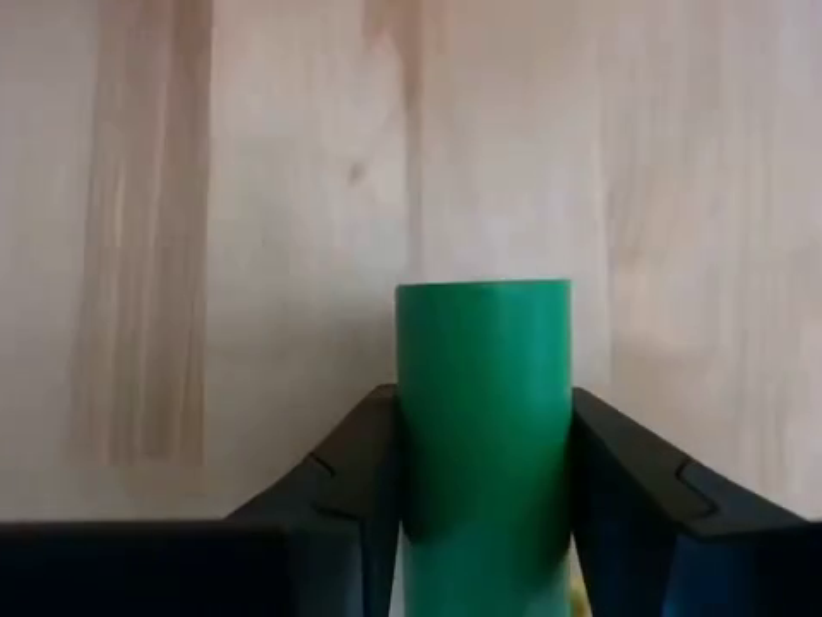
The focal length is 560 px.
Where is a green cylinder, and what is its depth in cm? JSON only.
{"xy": [482, 331], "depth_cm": 8.4}
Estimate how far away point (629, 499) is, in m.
0.073
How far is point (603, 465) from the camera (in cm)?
8.0
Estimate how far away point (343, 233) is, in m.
0.124
